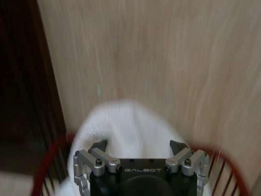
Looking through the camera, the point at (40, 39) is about 24.9 cm away.
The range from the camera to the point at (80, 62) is 27.3 cm.
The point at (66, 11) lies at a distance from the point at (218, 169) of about 41.2 cm.
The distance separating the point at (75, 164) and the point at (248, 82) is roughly 31.9 cm.
